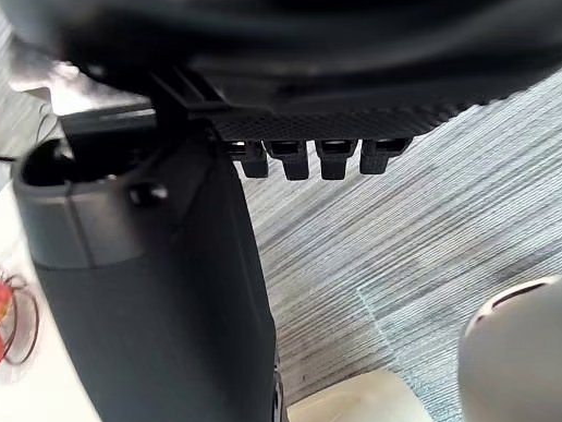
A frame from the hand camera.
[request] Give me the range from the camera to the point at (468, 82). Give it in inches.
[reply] 2 in
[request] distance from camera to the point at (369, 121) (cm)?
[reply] 7 cm
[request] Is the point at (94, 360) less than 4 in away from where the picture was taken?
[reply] yes
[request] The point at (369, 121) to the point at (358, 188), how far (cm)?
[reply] 58 cm
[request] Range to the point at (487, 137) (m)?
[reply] 0.54 m
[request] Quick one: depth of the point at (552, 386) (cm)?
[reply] 14 cm
